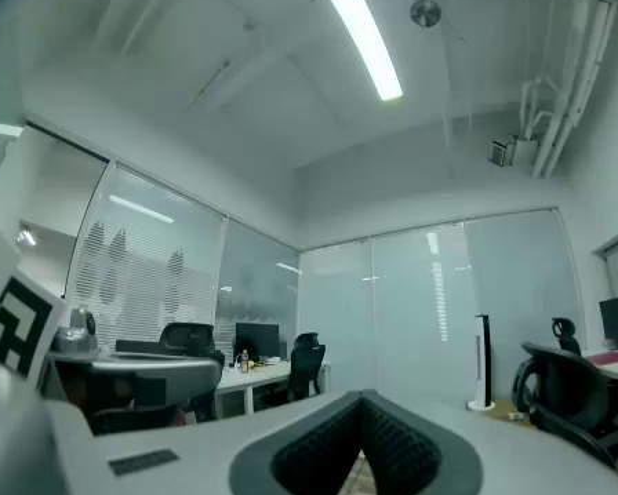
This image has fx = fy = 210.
- Hey, which is nearer the camera, the surface at (x=477, y=275) or the surface at (x=454, y=222)?
- the surface at (x=477, y=275)
- Depth-wise, which is further back, the surface at (x=449, y=229) or the surface at (x=465, y=393)?
- the surface at (x=449, y=229)
- Find which of the surface at (x=185, y=197) and the surface at (x=330, y=270) lies farther from the camera.
- the surface at (x=330, y=270)
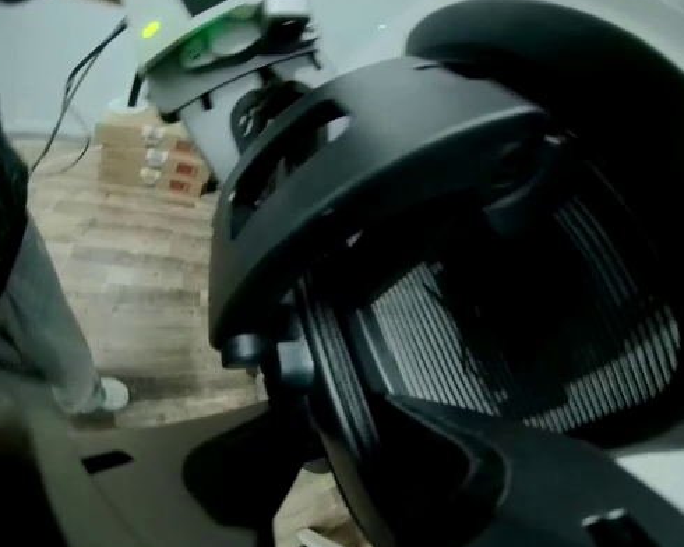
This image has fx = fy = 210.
- Hey, which is nearer the camera, the surface at (x=162, y=218) or the surface at (x=191, y=415)?
- the surface at (x=191, y=415)
- Depth-wise, which is further back, the surface at (x=190, y=193) or the surface at (x=231, y=399)?
- the surface at (x=190, y=193)
- Find which of the surface at (x=187, y=183) and the surface at (x=165, y=292) lies farther from the camera.
- the surface at (x=187, y=183)
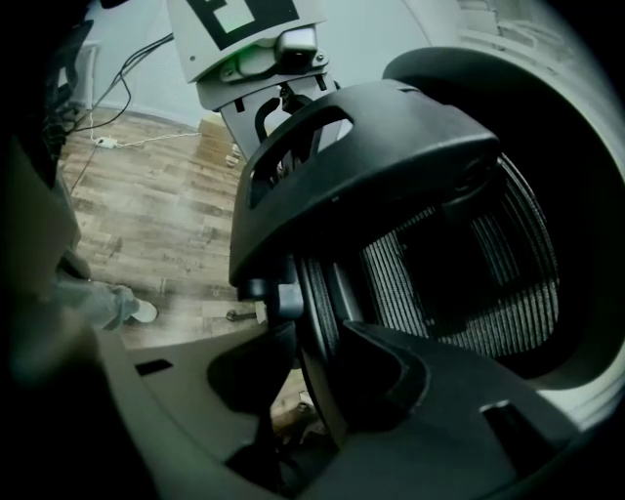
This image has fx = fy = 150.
- Hey, which is nearer the camera, the surface at (x=204, y=316) or the surface at (x=218, y=128)?
- the surface at (x=204, y=316)
- Depth-wise, which is further back, the surface at (x=193, y=256) or the surface at (x=220, y=151)?
- the surface at (x=220, y=151)
- Find which of the surface at (x=227, y=149) and the surface at (x=233, y=177) lies farther from the camera.
- the surface at (x=233, y=177)
